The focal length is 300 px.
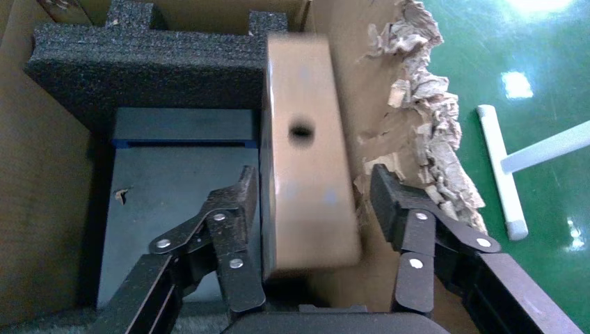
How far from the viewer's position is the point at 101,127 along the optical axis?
1.191 ft

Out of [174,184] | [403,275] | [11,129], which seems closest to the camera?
[403,275]

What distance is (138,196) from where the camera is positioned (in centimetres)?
34.9

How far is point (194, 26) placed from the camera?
0.353 meters

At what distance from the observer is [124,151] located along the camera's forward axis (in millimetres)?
359

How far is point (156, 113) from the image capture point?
1.105ft

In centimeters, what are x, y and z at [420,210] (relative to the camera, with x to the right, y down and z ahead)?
(4.7, 1.5, 11.6)

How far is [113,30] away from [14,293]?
0.251 m

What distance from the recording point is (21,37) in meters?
0.274

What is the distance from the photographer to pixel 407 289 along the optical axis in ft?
0.264

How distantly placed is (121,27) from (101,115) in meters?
0.104

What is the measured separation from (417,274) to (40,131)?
14.01 inches

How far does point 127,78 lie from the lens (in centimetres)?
29.5

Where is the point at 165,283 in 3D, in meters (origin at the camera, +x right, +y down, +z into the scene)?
(-0.039, 0.034, 0.090)

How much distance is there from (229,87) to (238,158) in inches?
3.58

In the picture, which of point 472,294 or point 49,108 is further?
point 49,108

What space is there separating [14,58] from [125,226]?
0.614 feet

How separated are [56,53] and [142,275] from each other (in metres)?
0.288

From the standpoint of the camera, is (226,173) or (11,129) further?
(226,173)

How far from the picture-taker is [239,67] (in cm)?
29.4

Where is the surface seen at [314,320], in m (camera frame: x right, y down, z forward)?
(0.004, 0.034, 0.068)

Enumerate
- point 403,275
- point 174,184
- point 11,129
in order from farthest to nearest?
point 174,184
point 11,129
point 403,275

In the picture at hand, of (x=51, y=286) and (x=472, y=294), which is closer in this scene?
(x=472, y=294)
